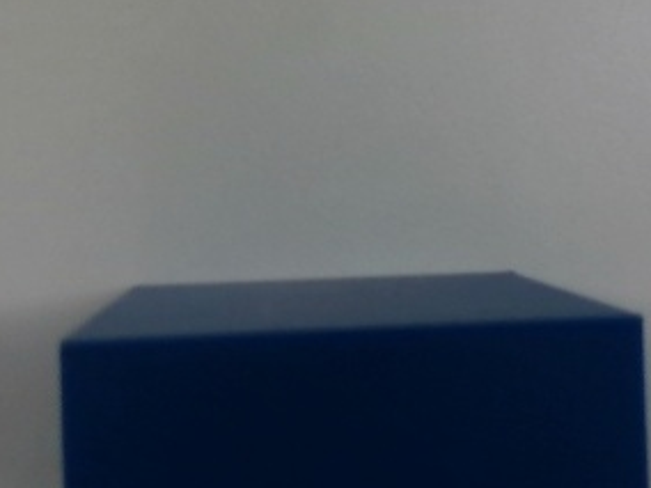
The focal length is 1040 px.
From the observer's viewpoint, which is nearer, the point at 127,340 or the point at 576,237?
the point at 127,340

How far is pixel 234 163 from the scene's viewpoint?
14.4 centimetres

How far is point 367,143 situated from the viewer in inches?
5.59

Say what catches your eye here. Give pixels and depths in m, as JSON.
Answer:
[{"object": "small matte blue cube", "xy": [356, 457], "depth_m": 0.103}]

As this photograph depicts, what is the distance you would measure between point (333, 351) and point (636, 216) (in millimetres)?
59

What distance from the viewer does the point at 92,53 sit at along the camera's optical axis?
14.2 cm

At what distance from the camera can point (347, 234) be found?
144mm

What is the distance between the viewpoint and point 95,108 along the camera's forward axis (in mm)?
144

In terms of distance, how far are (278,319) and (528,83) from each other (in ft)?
0.173

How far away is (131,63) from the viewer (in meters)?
0.142

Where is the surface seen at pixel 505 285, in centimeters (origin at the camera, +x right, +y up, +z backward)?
(2.3, -0.5, -13.2)

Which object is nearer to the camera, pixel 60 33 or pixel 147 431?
pixel 147 431

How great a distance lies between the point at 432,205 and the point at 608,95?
1.11 inches

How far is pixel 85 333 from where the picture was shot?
11.1 cm

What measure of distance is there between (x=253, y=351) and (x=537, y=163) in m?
0.056

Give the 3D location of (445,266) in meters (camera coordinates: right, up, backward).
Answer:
(0.017, -0.003, -0.144)

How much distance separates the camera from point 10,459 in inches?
5.99
